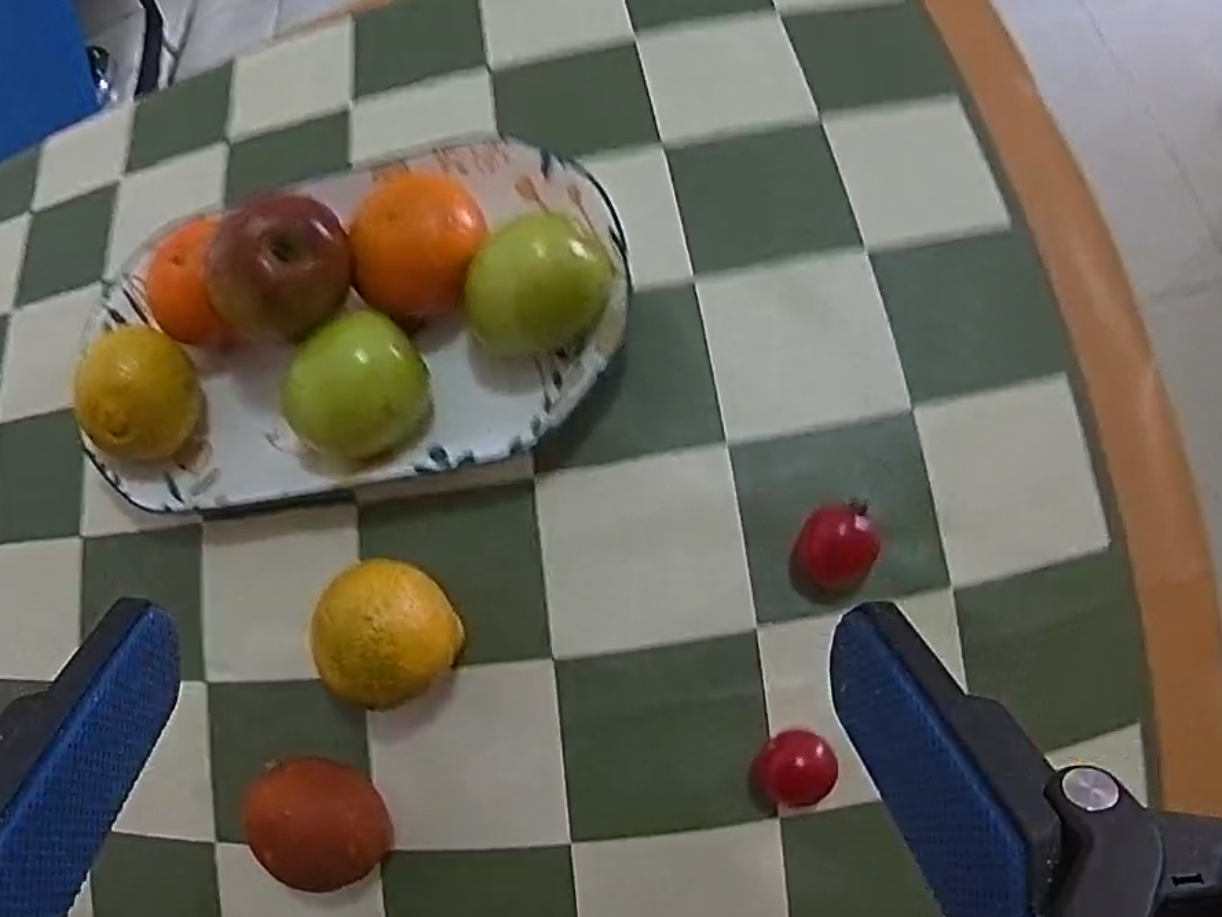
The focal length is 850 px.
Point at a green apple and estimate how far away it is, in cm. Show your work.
Location: (358, 383)
Opposite edges: (298, 433), (413, 347)
Size in pixels = √((413 - 298)² + (433 - 347)²) = 144 px
Real size ≈ 5.7 cm
Depth = focal length · real size / size in pixels = 850 · 5.7 / 144 = 33.6 cm
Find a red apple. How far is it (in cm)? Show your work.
Location: (274, 265)
Opposite edges: (204, 268), (351, 268)
Size in pixels = 351 - 204 = 147 px
Real size ≈ 6.0 cm
Depth = focal length · real size / size in pixels = 850 · 6.0 / 147 = 34.7 cm
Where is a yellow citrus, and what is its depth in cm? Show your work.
Location: (381, 631)
Opposite edges: (329, 584), (430, 684)
Size in pixels = √((430 - 329)² + (684 - 584)²) = 142 px
Real size ≈ 5.1 cm
Depth = focal length · real size / size in pixels = 850 · 5.1 / 142 = 30.5 cm
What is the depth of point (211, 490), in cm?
36.2
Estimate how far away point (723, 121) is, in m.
0.389
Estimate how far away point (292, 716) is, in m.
0.335
